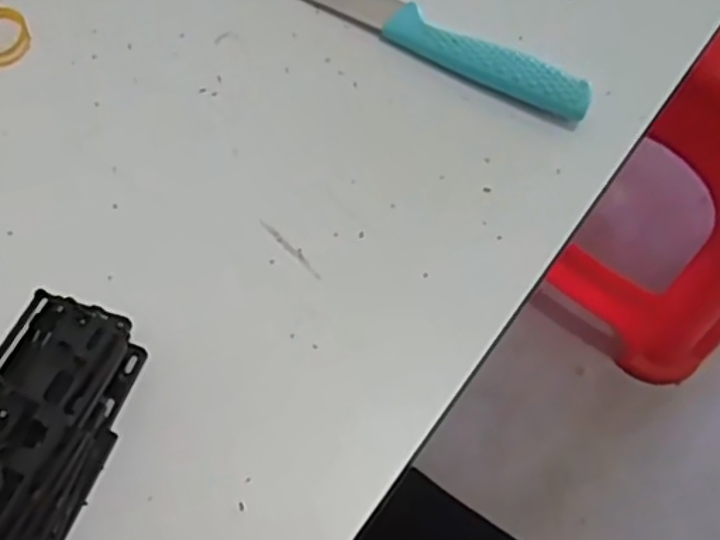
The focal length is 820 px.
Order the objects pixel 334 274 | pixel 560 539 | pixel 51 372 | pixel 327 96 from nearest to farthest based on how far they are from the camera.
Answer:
pixel 51 372
pixel 334 274
pixel 327 96
pixel 560 539

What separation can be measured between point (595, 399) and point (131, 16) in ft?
2.939

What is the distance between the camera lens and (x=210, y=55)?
39.8cm

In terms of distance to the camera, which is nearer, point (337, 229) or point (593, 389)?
point (337, 229)

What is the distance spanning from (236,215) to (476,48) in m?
0.137

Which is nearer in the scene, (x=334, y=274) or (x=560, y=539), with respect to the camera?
(x=334, y=274)

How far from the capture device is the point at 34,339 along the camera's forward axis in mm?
299

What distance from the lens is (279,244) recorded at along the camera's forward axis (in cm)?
35.5

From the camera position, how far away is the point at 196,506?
30.7 centimetres

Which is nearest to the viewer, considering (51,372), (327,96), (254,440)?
(51,372)

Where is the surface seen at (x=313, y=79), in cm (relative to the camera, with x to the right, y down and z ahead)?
(-2.3, -9.0, 39.4)

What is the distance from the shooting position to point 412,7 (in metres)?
0.402

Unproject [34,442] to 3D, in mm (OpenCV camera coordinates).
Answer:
(-114, 60, 276)

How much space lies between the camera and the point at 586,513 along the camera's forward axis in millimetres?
1076

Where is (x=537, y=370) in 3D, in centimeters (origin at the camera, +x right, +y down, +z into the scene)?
(23.9, 13.6, 111.6)

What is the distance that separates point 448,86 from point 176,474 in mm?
215

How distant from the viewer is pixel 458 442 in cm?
109.2

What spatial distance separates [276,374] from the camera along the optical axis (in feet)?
1.085

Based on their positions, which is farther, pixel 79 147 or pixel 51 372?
pixel 79 147

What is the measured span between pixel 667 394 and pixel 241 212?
932 mm

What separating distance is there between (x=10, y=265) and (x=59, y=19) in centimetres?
13.4

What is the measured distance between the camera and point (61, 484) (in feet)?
0.941

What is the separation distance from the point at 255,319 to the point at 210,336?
0.065ft
